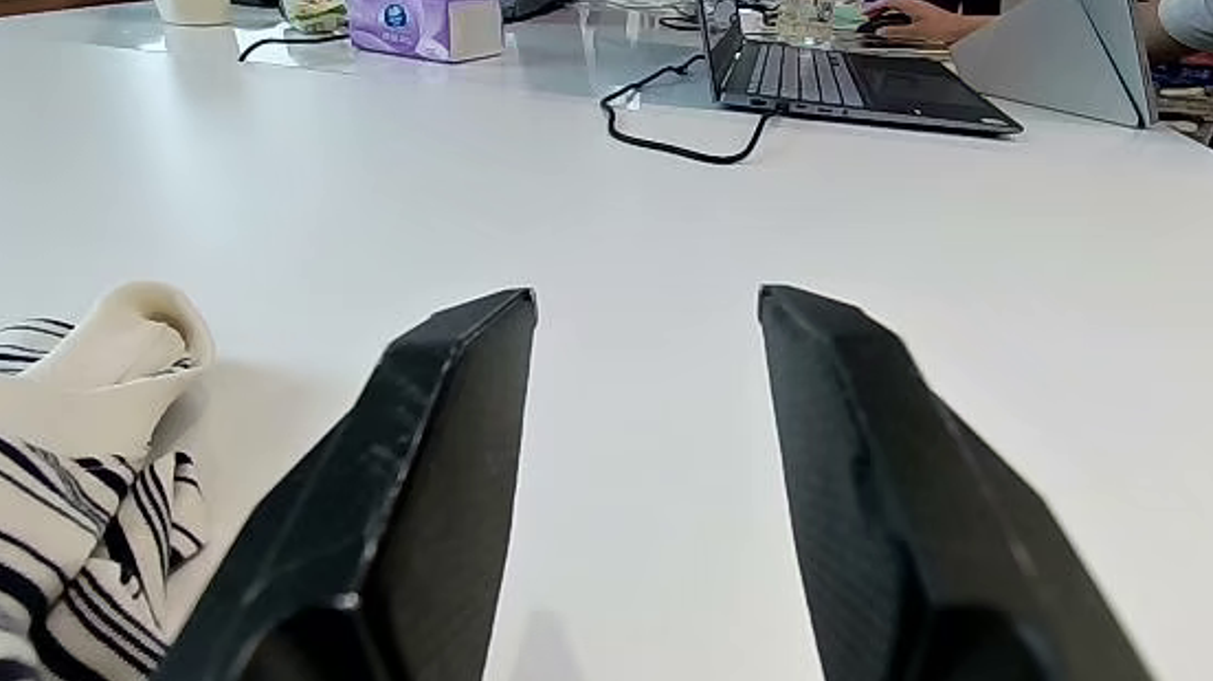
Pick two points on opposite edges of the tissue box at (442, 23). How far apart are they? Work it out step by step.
Real span: about 15.0 cm
Edges: (348, 12), (502, 31)
Apparent span = sqrt((502 - 348)^2 + (31 - 12)^2) = 155 px
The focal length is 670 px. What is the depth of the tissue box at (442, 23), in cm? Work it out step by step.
Distance = focal length * real span / apparent span = 670 * 15.0 / 155 = 64.8 cm
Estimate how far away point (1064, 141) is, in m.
0.561
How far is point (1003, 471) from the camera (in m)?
0.062
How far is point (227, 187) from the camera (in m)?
0.344
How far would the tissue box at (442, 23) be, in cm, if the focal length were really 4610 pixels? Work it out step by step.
Distance = focal length * real span / apparent span = 4610 * 15.0 / 155 = 446.1 cm
